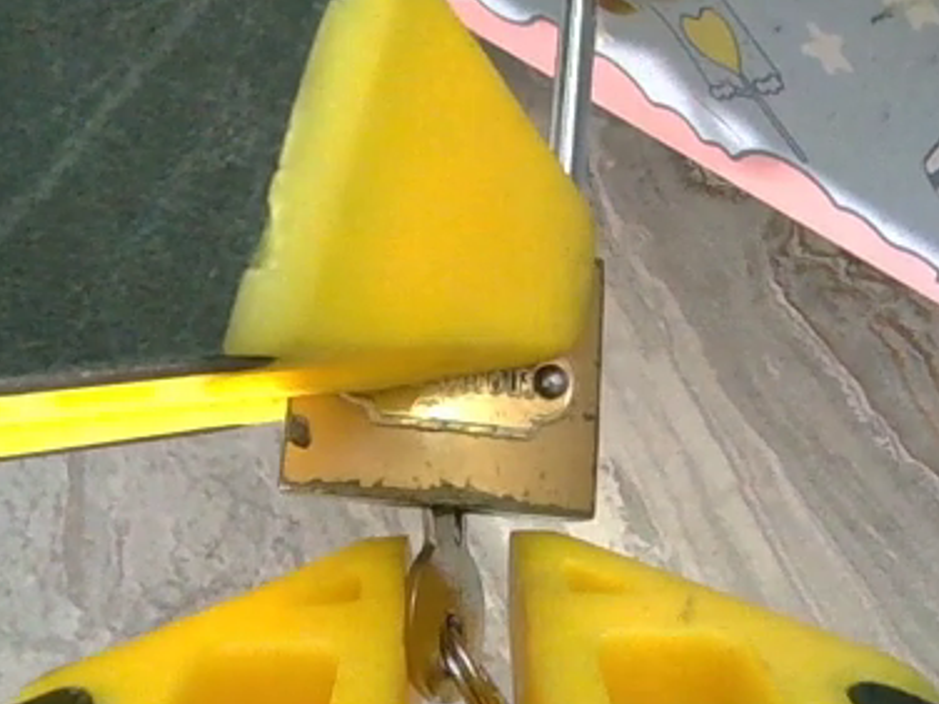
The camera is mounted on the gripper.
How far forward, along the gripper's axis, is the steel shackle near (575, 68) from the tips of the jaws? Tell me briefly.
3.2 cm in the pointing direction.
Sideways and up-down adjustment to point the claw at the steel shackle near (575, 68)? Answer in a sentence.
Slide 1.1 cm to the right and 4.2 cm up.
Tell me the sideways distance I'd have to cover to line up with the tiny silvery key near (438, 595). Tell me briefly.
Just about 0.3 cm to the left.
